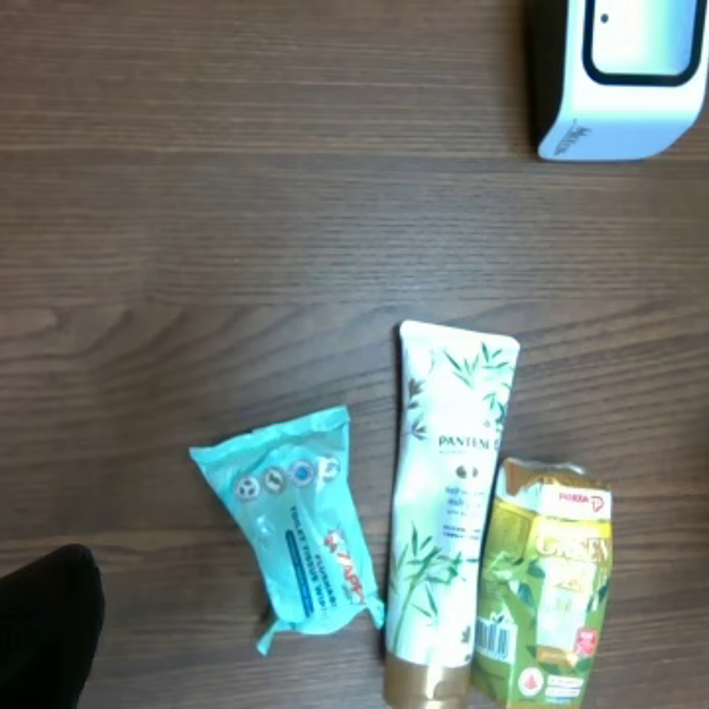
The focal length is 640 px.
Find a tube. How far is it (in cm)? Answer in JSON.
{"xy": [455, 361], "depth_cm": 37.4}
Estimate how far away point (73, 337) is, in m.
0.350
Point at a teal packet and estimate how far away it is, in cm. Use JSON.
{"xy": [276, 471], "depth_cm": 34.3}
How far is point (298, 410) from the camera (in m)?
0.374
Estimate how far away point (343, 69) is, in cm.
38.7
